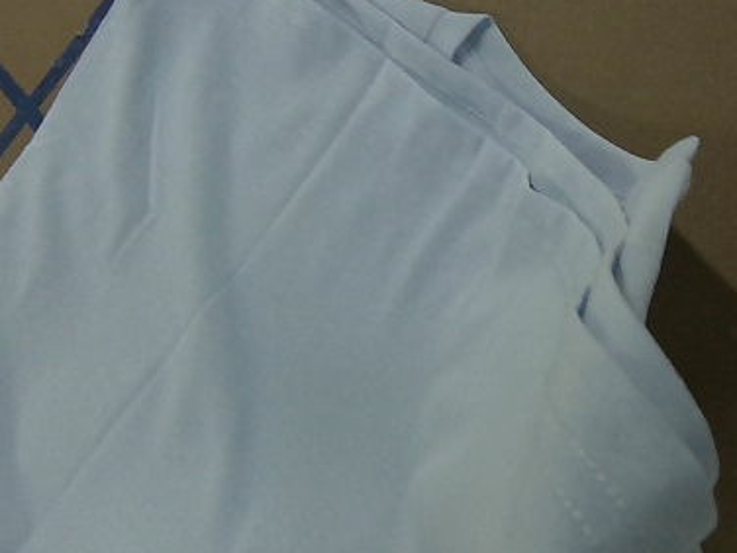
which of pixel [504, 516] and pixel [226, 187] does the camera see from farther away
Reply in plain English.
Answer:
Pixel [226, 187] is deeper.
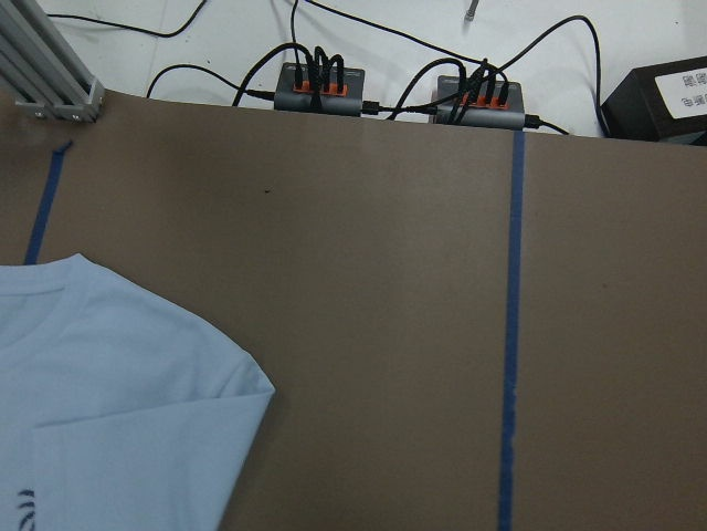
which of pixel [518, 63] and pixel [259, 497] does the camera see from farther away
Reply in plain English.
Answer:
Pixel [518, 63] is deeper.
